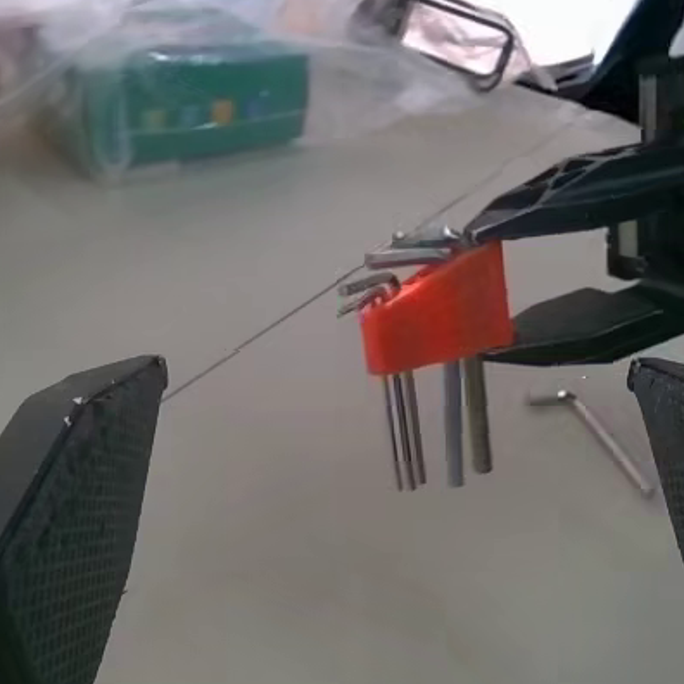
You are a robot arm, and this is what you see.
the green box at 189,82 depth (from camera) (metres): 0.454
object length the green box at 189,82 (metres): 0.190
